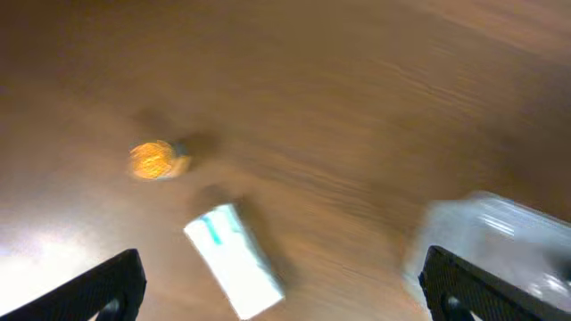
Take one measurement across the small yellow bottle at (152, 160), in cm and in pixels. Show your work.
Real size ≈ 7.1 cm
Opposite edges: (131, 163), (188, 155)
Size in the image = √((188 - 131)² + (163 - 155)²) = 58 px
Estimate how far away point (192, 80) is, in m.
0.364
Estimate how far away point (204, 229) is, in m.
0.331
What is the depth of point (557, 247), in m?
0.347
